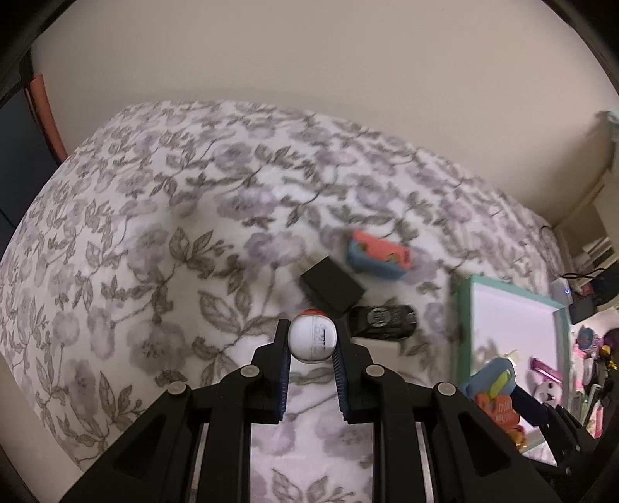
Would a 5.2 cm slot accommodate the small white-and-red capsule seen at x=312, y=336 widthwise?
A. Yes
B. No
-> A
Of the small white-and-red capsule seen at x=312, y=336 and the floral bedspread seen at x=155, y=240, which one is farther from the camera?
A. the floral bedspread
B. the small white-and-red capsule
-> A
